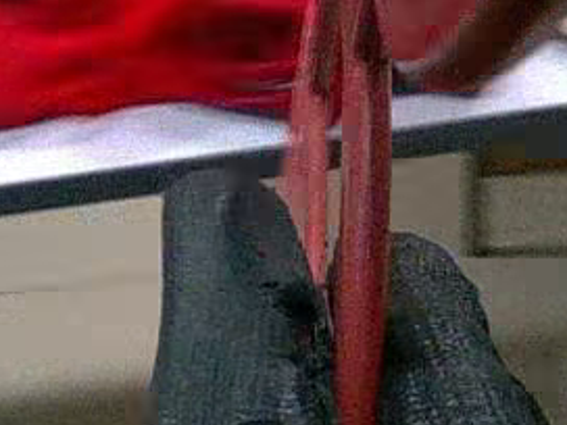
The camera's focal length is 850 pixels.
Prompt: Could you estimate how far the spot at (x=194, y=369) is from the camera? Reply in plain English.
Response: The distance between the lens and the spot at (x=194, y=369) is 6.3cm.

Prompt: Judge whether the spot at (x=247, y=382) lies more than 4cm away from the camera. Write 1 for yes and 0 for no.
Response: 1

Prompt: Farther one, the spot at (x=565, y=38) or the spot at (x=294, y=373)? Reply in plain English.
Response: Between the spot at (x=565, y=38) and the spot at (x=294, y=373), the object deeper in the scene is the spot at (x=565, y=38).

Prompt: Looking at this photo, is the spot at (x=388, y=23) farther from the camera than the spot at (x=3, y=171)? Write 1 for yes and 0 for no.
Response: 0

